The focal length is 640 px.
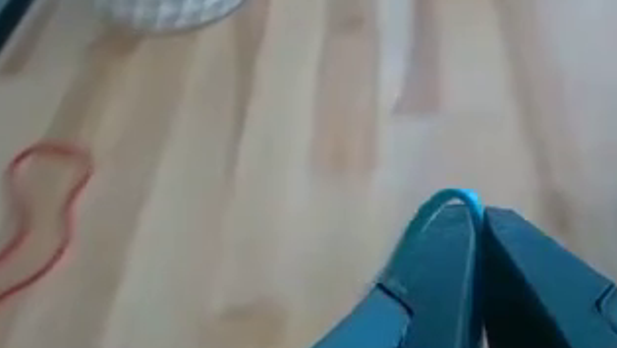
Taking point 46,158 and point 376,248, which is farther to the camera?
point 46,158

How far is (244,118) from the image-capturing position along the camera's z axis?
17.01 inches

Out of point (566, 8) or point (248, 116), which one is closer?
point (248, 116)

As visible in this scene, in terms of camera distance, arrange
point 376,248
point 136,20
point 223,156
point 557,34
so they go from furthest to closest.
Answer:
point 136,20
point 557,34
point 223,156
point 376,248

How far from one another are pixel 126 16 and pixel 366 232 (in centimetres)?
25.7

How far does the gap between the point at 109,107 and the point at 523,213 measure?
0.912 feet

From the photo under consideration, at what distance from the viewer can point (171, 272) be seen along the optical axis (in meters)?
0.36

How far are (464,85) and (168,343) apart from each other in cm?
24.5

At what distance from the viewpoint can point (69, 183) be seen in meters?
0.41

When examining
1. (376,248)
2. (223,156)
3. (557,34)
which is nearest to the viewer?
(376,248)

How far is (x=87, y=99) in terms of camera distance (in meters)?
0.46

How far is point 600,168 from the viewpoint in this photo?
14.62 inches

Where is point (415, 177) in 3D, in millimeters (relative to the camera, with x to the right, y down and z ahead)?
(65, 2, 384)

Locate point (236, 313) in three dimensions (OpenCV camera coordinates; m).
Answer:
(-0.034, 0.069, 0.340)

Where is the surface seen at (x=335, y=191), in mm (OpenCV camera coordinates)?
(17, 10, 384)

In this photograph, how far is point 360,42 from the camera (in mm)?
473

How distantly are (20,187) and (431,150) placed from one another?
0.24m

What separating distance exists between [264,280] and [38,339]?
0.11 metres

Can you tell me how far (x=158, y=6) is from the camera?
1.578 ft

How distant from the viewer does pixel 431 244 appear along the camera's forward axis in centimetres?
8.8

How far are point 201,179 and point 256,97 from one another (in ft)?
0.25

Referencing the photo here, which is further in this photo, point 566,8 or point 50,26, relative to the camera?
point 50,26

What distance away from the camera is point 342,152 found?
40.3 cm
